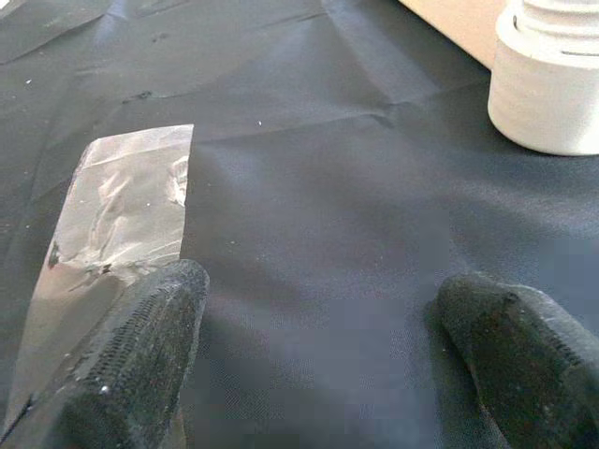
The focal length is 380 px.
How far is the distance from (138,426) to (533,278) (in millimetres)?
105

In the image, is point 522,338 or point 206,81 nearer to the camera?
point 522,338

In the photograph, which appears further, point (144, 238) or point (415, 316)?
point (144, 238)

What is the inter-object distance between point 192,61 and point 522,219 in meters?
0.22

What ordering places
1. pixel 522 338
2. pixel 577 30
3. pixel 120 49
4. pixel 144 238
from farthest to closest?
pixel 120 49 → pixel 144 238 → pixel 577 30 → pixel 522 338

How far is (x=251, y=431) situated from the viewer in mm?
95

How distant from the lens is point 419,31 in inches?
8.22

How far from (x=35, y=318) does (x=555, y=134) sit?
0.19m

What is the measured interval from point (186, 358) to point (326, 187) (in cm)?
8.3

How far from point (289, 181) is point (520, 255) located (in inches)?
3.35

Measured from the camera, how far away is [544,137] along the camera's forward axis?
131 millimetres

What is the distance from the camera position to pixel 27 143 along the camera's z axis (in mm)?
230

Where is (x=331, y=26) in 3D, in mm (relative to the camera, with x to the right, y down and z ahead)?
(16, -123, 233)

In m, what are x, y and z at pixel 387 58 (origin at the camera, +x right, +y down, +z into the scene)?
(0.042, -0.088, 0.199)

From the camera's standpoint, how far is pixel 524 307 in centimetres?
7.1

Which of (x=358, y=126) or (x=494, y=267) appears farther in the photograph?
(x=358, y=126)

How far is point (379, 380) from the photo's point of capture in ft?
0.32

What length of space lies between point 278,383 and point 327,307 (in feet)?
0.08

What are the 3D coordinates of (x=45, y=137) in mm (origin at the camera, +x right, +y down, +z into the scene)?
(-158, -54, 229)

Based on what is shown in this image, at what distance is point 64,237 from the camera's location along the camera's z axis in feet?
0.53

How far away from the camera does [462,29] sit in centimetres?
18.0

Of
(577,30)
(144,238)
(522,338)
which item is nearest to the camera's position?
(522,338)

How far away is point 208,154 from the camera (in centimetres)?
17.7
